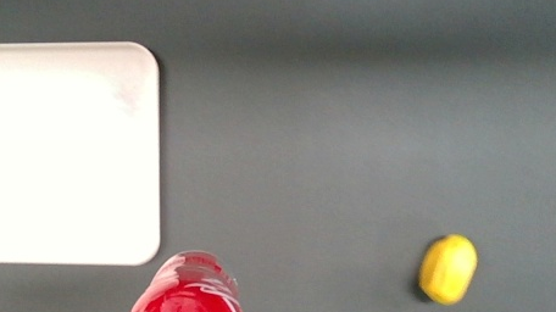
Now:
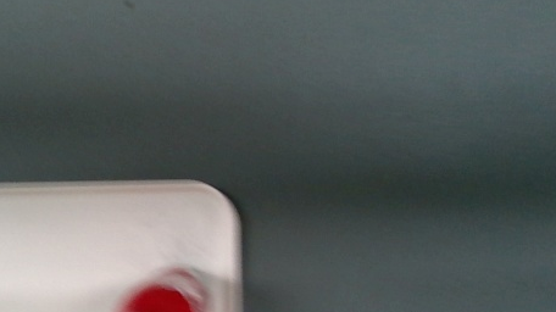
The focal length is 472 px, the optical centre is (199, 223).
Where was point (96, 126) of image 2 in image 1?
[67, 4]
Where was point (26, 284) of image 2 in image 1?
[21, 113]
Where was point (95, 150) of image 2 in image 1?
[66, 21]
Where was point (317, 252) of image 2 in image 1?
[214, 95]
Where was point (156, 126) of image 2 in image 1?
[107, 5]
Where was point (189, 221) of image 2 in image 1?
[129, 71]
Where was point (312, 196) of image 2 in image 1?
[211, 56]
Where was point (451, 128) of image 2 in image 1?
[308, 10]
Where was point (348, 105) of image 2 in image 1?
out of view
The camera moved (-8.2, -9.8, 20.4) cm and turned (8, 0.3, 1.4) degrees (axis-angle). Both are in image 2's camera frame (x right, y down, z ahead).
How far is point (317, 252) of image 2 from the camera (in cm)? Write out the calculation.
Same point in image 1: (214, 95)
Lens distortion: small
Corrected for the turn = (214, 95) rotated by (-8, -0.3, -1.4) degrees = (209, 163)
Shift in x = 209 − 317 = -108 px
Pixels from centre = 209 − 199 = 10 px
Depth = (focal length × move right − pixels from centre × move ahead) / shift = (472 × (-8.2) − 10 × 20.4) / (-108) = (-3870.4 − 204) / (-108) = -4074.4 / (-108) = 37.7 cm
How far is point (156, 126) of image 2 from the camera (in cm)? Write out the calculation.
Same point in image 1: (107, 5)
Lens distortion: small
Corrected for the turn = (107, 5) rotated by (-8, -0.3, -1.4) degrees = (105, 83)
Shift in x = 105 − 156 = -51 px
Pixels from centre = 105 − 199 = -94 px
Depth = (focal length × move right − pixels from centre × move ahead) / shift = (472 × (-8.2) − (-94) × 20.4) / (-51) = (-3870.4 − (-1917.6)) / (-51) = -1952.8 / (-51) = 38.3 cm
